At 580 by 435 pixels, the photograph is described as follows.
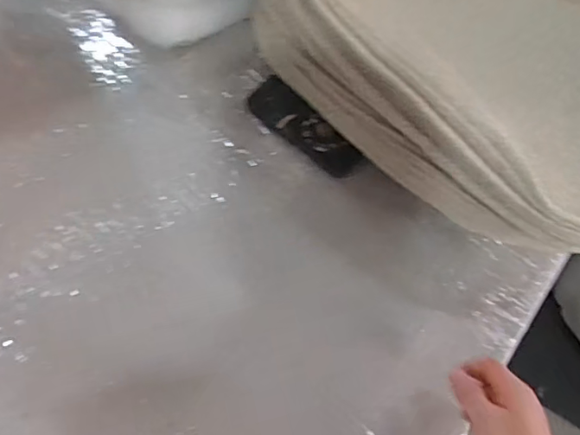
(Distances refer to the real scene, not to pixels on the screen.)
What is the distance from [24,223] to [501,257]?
56.6 cm

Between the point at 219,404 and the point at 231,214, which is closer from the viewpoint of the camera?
the point at 219,404

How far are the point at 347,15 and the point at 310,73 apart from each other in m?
0.08

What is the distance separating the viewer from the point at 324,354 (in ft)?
1.91

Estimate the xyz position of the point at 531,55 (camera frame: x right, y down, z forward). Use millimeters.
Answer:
(257, -170, 553)

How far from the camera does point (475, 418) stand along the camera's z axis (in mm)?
461

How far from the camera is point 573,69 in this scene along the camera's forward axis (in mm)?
546

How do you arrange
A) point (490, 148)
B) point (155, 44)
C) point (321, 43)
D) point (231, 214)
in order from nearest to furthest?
point (490, 148), point (321, 43), point (231, 214), point (155, 44)

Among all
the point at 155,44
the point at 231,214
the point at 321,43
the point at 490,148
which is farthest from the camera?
the point at 155,44

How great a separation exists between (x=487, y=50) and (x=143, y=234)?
1.428 feet

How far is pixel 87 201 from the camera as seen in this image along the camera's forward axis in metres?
0.65

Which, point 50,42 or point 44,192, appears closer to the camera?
point 44,192

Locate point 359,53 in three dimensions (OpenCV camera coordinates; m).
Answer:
(0.072, -0.165, 0.540)

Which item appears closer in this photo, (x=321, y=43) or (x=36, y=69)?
(x=321, y=43)

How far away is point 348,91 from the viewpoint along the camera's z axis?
1.893ft

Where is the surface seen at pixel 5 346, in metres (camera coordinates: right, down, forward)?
(-0.312, 0.144, 0.593)

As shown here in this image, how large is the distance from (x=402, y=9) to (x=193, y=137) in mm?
289

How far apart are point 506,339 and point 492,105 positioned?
0.887 feet

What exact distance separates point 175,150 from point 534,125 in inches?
16.35

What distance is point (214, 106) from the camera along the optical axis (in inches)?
27.11

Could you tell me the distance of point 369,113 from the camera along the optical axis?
576 millimetres

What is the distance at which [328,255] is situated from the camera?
618 millimetres

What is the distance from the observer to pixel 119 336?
23.35 inches
